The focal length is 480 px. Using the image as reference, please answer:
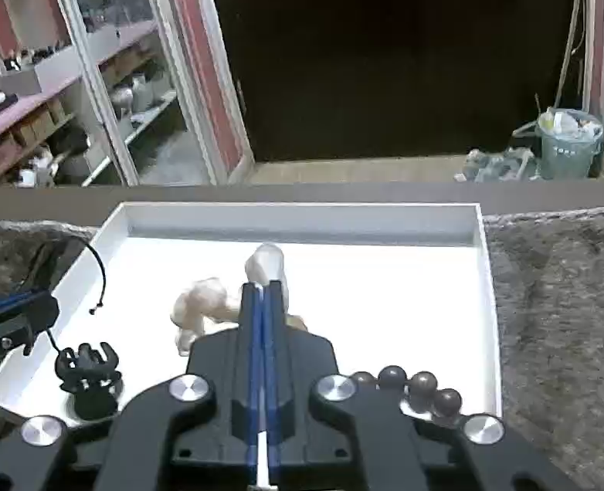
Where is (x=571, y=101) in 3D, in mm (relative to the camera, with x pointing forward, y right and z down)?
(1603, 1079, -520)

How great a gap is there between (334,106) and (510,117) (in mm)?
719

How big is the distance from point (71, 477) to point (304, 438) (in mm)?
40

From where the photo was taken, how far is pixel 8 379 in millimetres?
296

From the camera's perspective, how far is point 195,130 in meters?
1.661

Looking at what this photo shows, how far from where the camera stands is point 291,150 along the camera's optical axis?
2.027m

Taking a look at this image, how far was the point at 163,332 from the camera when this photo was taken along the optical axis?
1.146 ft

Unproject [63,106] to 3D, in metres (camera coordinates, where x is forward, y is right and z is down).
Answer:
(1.569, -0.893, -0.501)

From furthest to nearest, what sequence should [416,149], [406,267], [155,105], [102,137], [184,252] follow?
[155,105] → [416,149] → [102,137] → [184,252] → [406,267]

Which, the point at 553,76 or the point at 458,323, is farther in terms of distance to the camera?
the point at 553,76

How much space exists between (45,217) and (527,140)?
1.773 metres

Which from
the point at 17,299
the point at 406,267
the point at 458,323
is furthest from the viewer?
the point at 406,267

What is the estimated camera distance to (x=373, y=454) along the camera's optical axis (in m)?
0.069

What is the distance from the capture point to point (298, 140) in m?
1.986

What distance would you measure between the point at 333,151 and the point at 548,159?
0.893 meters

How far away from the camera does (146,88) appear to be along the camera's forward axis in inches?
82.05

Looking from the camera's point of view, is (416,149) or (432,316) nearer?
(432,316)

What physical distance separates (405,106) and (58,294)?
1.666 m

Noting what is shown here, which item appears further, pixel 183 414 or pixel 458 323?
pixel 458 323

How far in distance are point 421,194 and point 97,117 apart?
156.2cm

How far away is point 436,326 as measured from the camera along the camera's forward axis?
1.047 feet

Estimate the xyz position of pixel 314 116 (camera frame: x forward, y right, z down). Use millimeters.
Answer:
(1898, 56, -527)

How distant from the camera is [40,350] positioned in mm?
330
